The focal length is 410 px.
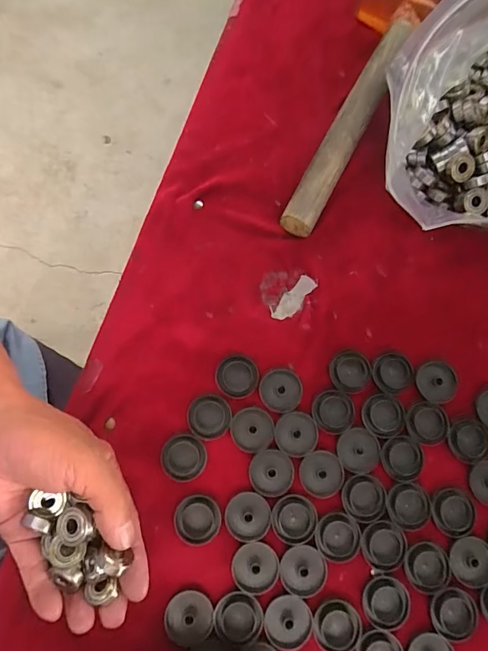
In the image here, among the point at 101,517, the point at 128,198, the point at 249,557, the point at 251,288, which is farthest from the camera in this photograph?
the point at 128,198

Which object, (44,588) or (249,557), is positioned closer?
(44,588)

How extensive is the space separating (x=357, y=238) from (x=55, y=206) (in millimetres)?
1055

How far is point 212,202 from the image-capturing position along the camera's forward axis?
0.36 m

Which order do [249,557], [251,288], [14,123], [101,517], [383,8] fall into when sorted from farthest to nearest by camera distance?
[14,123]
[383,8]
[251,288]
[249,557]
[101,517]

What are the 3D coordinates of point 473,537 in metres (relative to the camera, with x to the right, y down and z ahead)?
(0.169, 0.156, 0.298)

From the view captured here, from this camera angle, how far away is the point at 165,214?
1.155 feet

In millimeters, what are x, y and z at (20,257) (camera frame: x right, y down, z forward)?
(-604, -185, 1095)

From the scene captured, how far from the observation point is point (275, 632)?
279 mm

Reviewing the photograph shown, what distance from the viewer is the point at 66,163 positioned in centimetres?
118.4

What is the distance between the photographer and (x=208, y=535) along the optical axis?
11.41 inches

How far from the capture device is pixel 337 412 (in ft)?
1.03

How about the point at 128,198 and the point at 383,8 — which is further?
the point at 128,198

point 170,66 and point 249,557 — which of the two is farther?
point 170,66

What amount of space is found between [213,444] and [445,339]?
0.21m

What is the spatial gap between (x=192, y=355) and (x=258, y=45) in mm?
303

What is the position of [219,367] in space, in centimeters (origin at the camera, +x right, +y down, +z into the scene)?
(-1.9, 3.3, 31.8)

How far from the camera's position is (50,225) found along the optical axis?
3.656 ft

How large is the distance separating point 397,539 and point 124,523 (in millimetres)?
194

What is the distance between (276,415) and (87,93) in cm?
132.1

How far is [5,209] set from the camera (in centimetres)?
113.3

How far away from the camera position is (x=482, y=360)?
34.4 centimetres

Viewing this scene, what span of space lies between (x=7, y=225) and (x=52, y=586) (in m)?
1.10
